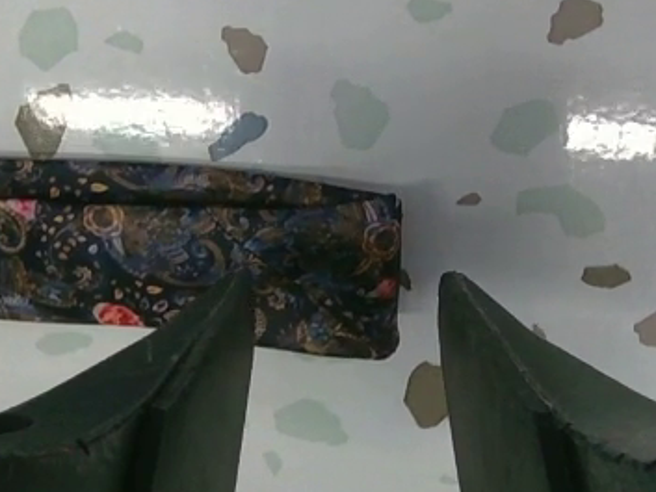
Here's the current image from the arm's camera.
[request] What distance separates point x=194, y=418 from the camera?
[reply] Point x=194, y=418 sits about 3.7 in away.
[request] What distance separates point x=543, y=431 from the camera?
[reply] Point x=543, y=431 sits about 2.8 in away.
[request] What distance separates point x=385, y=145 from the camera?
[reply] Point x=385, y=145 sits about 6.2 in away.
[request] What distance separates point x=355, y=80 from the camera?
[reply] Point x=355, y=80 sits about 6.0 in away.
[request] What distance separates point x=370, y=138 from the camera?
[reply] Point x=370, y=138 sits about 6.2 in away.
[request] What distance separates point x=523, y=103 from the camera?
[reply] Point x=523, y=103 sits about 5.8 in away.
